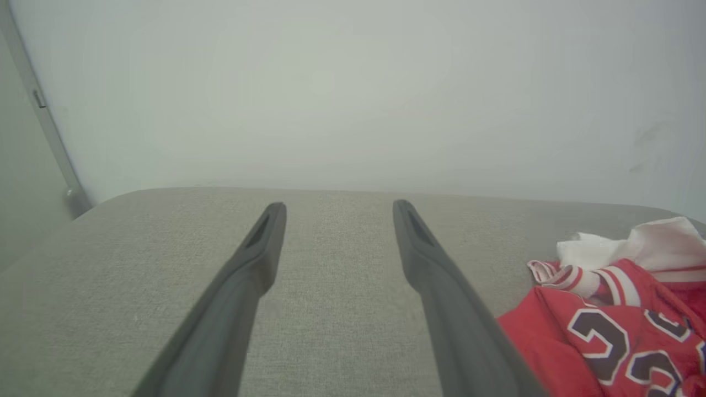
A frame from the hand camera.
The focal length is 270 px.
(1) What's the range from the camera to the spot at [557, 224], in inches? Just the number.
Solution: 15.6
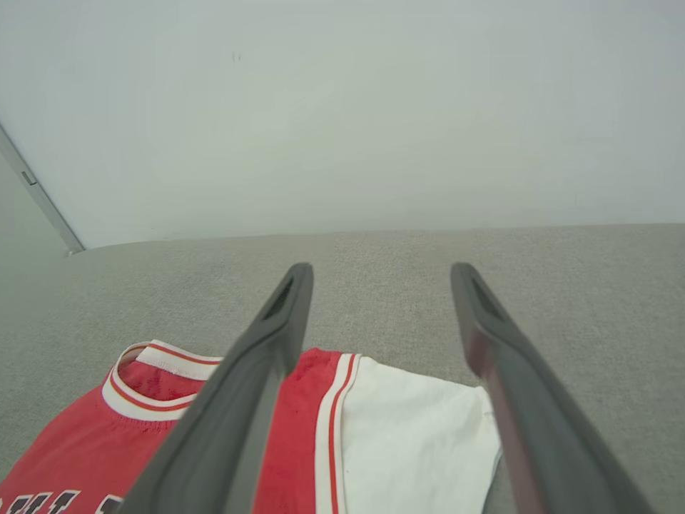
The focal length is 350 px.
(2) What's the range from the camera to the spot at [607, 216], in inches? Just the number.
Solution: 21.4
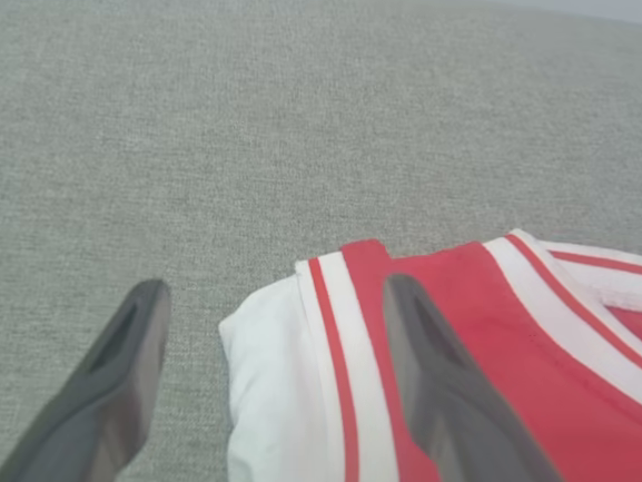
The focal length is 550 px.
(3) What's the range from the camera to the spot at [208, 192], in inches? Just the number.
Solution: 8.6
